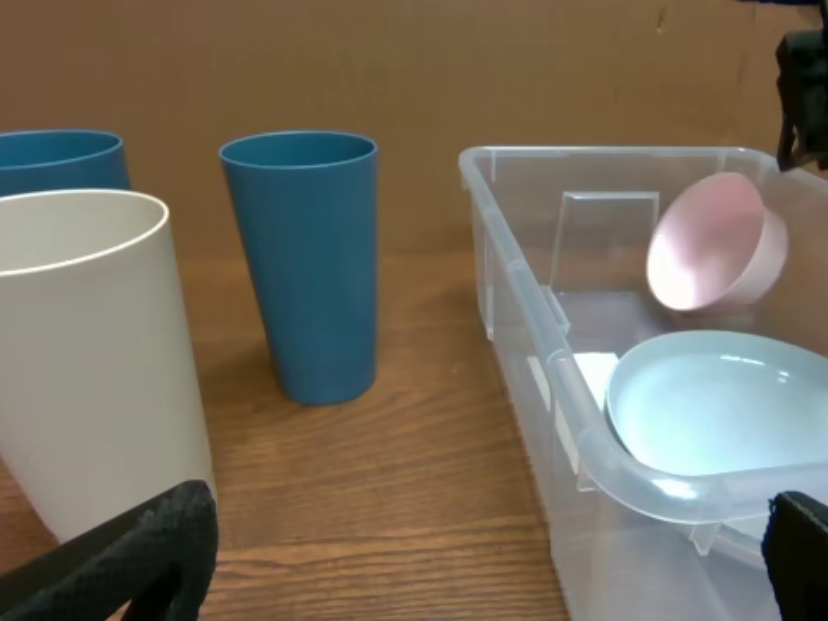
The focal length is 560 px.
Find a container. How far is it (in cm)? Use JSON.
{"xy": [568, 200], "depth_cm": 48.8}
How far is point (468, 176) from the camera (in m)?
0.399
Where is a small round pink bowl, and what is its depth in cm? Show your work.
Location: (718, 252)
Edge pixels: (656, 295), (766, 209)
Span in the image = √((766 - 656)² + (295 - 209)²) = 140 px
True span ≈ 10.5 cm
Distance from the camera = focal length · true span / span in the image = 560 · 10.5 / 140 = 42.0 cm
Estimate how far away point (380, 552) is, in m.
0.281
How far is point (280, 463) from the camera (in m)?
0.332
